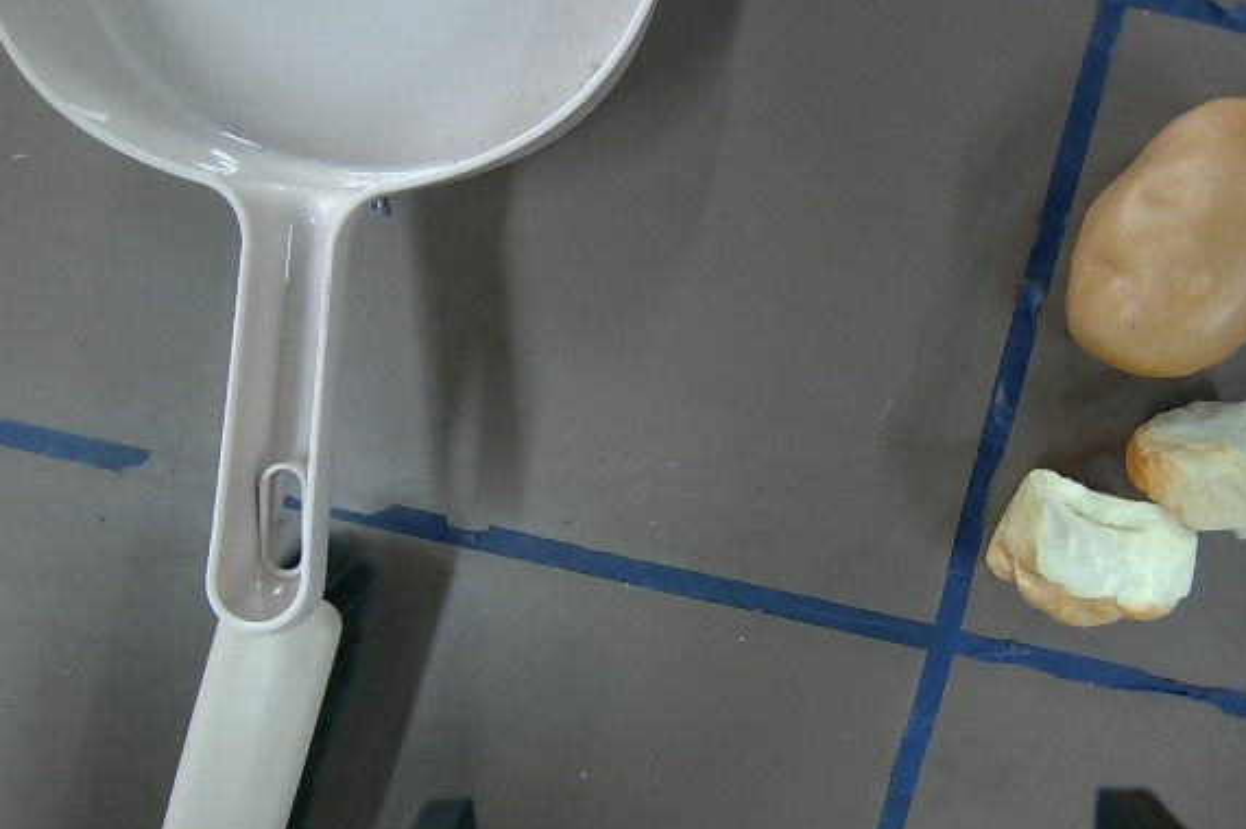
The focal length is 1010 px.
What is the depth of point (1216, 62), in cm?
34.7
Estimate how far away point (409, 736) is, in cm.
38.5
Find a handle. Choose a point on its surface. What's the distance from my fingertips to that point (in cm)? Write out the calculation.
Where the fingertips would meet: pixel (777, 819), depth ≈ 16.0 cm
Handle: pixel (265, 679), depth ≈ 33.6 cm
Ahead = object depth - fingertip depth = 33.6 - 16.0 = 17.6 cm
Right of the fingertips ≈ -15.7 cm
Down from the fingertips ≈ 1.7 cm
Distance = sqrt(ahead^2 + right^2 + down^2) = sqrt(17.6^2 + (-15.7)^2 + 1.7^2) = 23.6 cm
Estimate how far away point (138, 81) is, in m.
0.34
